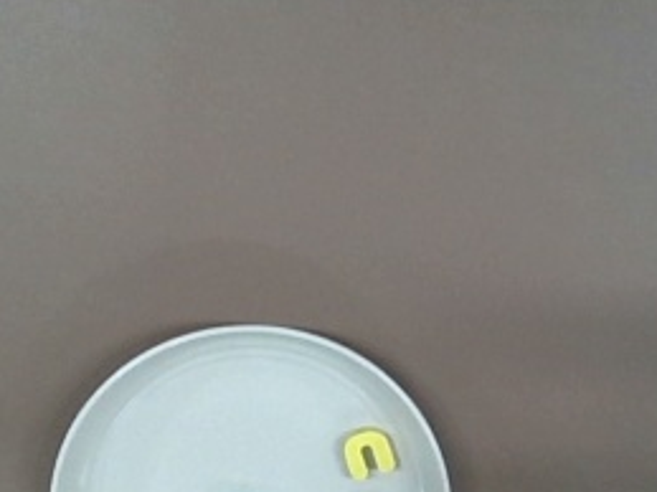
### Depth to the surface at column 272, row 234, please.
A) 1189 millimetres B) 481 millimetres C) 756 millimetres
B

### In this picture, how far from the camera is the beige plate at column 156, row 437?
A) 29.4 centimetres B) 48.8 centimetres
B

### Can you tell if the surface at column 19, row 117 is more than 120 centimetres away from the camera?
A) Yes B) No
B

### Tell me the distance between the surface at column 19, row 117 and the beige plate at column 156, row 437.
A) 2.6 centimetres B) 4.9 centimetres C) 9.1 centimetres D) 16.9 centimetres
D

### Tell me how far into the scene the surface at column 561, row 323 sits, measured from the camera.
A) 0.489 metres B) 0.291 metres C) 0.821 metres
A

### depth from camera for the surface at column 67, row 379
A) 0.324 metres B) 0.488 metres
B

